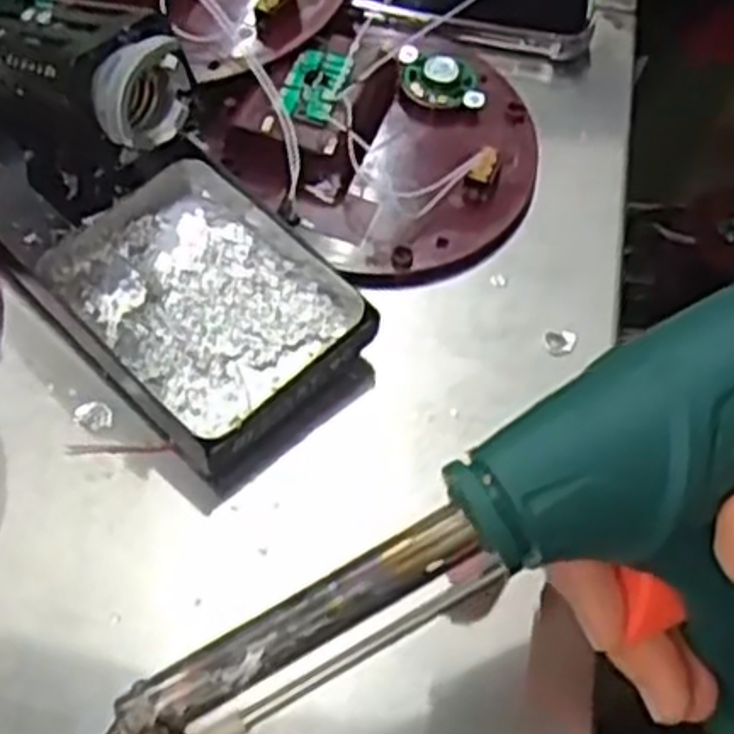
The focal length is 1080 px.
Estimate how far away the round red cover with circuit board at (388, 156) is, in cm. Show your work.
Edge pixels: (194, 136), (537, 136)
Actual size ≈ 12.9 cm
Size in pixels = 537 - 194 = 343 px
Depth = focal length · actual size / size in pixels = 1080 · 12.9 / 343 = 40.6 cm
